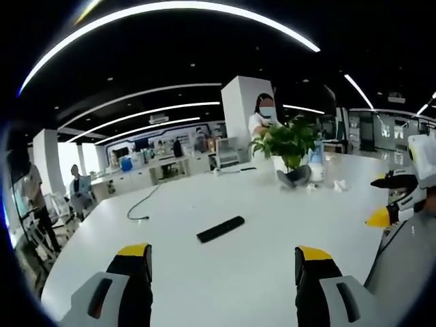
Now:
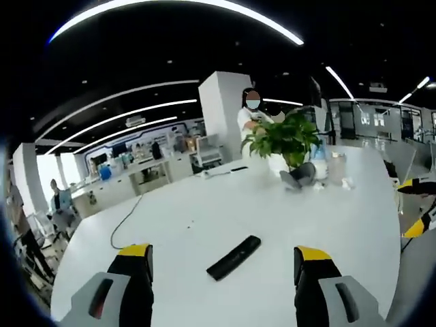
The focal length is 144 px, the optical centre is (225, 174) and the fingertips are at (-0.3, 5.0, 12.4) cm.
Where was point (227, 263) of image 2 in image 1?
[214, 231]
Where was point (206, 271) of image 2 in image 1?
[197, 236]
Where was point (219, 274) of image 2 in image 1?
[205, 238]
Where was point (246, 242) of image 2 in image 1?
[233, 220]
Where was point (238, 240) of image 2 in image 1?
[228, 219]
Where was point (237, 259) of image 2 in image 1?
[223, 230]
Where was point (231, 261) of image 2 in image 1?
[218, 231]
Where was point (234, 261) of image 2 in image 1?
[220, 231]
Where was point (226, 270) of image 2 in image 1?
[212, 236]
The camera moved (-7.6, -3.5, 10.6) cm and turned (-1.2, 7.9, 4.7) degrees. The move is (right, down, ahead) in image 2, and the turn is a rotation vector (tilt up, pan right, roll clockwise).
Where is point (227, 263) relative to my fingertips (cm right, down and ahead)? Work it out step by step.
Match in image 1: (214, 231)
Lens distortion: too large to triangulate
Estimated depth ≈ 27.3 cm
Right of the camera ≈ 0.4 cm
Down from the camera ≈ 19.4 cm
Offset = (right, down, depth) - fingertips = (0.4, 19.4, 27.3) - (-0.3, 5.0, 12.4) = (0.7, 14.4, 14.9) cm
Between the fingers? no
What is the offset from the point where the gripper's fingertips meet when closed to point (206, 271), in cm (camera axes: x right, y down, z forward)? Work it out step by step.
Match in image 1: (197, 236)
Lens distortion: too large to triangulate
Estimated depth ≈ 25.9 cm
Right of the camera ≈ -4.1 cm
Down from the camera ≈ 20.8 cm
Offset = (right, down, depth) - fingertips = (-4.1, 20.8, 25.9) - (-0.3, 5.0, 12.4) = (-3.8, 15.8, 13.5) cm
Between the fingers? no
